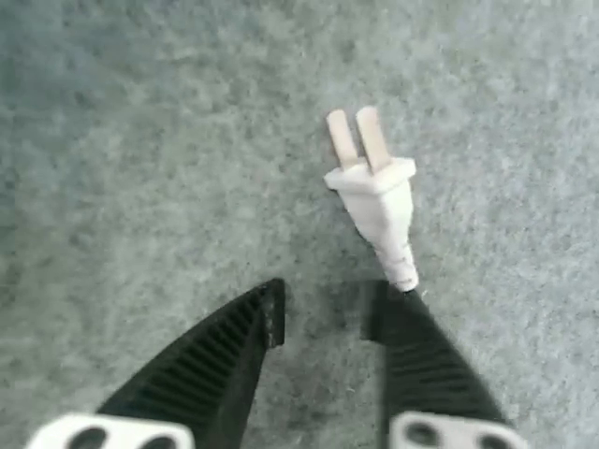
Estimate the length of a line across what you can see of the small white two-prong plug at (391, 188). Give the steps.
Actual size ≈ 2.1 cm
Edge pixels: (350, 214), (415, 173)
Size in pixels = √((415 - 350)² + (214 - 173)²) = 77 px
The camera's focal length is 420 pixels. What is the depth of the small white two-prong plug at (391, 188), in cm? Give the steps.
Depth = focal length · actual size / size in pixels = 420 · 2.1 / 77 = 11.5 cm
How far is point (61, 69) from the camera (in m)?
0.09
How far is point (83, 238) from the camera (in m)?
0.10
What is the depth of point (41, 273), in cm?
9.6
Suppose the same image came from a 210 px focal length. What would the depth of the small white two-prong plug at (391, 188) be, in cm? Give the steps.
Depth = focal length · actual size / size in pixels = 210 · 2.1 / 77 = 5.7 cm
